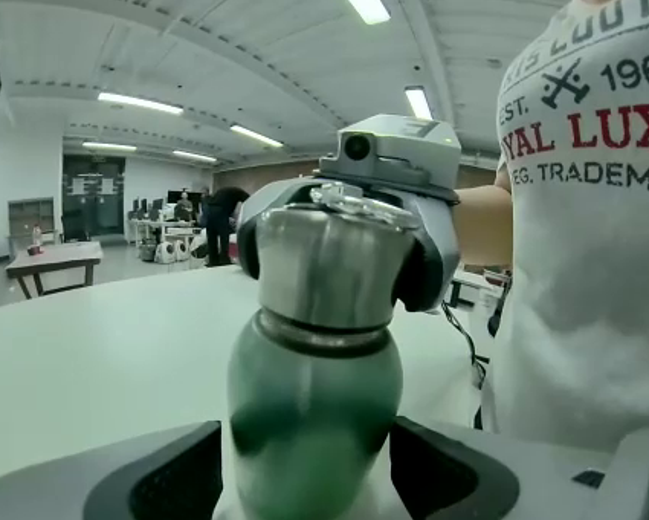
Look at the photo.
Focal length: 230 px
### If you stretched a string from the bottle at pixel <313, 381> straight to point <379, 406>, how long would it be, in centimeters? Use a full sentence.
The straight-line distance between the bottle at pixel <313, 381> and point <379, 406> is 2.9 cm.

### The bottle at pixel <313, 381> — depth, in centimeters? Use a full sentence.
The bottle at pixel <313, 381> lies at roughly 6.8 cm from the camera.

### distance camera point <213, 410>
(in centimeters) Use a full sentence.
Seen from the camera, point <213, 410> lies at a depth of 13.6 cm.

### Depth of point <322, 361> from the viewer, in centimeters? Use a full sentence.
Looking through the camera, point <322, 361> is about 7.0 cm away.

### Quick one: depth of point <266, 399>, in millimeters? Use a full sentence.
The camera is separated from point <266, 399> by 68 mm.

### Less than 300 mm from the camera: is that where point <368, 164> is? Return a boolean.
True

